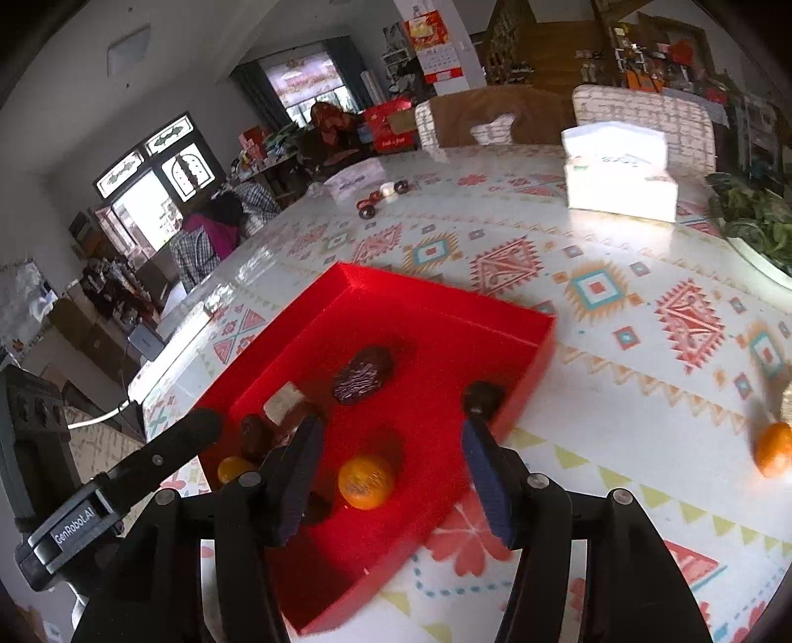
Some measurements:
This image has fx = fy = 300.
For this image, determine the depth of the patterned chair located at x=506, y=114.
609 mm.
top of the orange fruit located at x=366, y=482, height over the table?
32 mm.
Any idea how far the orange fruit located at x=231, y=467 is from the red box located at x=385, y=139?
2870 mm.
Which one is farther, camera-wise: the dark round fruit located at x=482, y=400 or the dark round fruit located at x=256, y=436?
The dark round fruit located at x=256, y=436.
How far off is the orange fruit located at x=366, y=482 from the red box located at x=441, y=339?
123 mm.
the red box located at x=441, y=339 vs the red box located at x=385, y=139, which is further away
The red box located at x=385, y=139.
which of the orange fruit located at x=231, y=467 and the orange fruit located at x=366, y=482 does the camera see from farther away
The orange fruit located at x=231, y=467.
